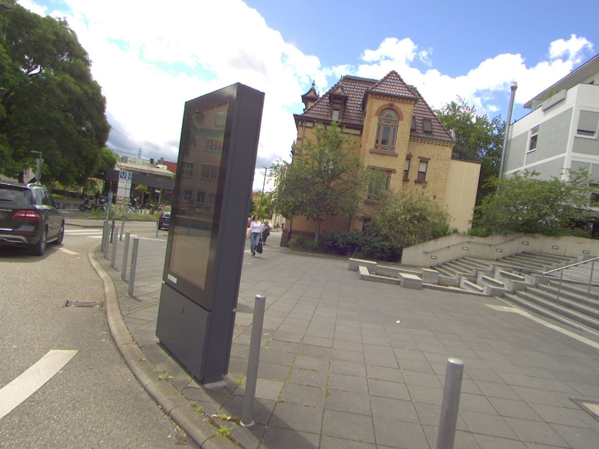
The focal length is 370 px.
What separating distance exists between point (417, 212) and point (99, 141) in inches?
1345

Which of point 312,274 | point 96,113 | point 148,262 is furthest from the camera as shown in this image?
point 96,113

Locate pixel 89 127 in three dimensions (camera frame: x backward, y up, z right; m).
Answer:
(-39.83, 9.65, -21.66)

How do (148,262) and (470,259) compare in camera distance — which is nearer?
(148,262)

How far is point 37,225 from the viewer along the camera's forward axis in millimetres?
9209

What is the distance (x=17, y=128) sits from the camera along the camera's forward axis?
36.8 metres

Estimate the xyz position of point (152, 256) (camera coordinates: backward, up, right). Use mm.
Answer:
(-12107, -984, -4666)

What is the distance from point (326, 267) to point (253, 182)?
11744 mm

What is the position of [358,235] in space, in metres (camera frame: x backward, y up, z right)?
(-21.52, -0.66, 3.47)

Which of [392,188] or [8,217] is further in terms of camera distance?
[392,188]

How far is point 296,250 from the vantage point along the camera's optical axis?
22725 millimetres

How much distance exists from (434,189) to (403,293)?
1803cm

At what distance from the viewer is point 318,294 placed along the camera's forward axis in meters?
8.47

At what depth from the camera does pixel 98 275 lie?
8.05 m

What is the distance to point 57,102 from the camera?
31107mm

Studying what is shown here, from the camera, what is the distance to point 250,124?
10.8 ft

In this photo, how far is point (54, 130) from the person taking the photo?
104 feet

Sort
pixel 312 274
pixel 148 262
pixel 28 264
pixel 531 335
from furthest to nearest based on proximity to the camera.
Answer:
pixel 312 274 → pixel 148 262 → pixel 28 264 → pixel 531 335

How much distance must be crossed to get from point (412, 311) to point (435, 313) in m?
0.63

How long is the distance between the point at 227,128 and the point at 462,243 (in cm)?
1968

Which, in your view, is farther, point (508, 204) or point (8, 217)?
point (508, 204)

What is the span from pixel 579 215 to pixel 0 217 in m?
25.0

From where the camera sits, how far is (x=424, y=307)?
8343 mm
